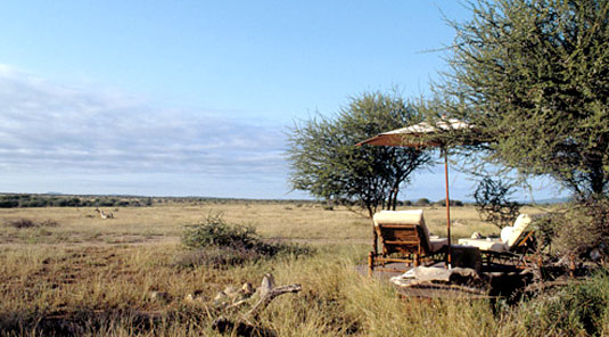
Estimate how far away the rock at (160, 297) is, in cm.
730.9
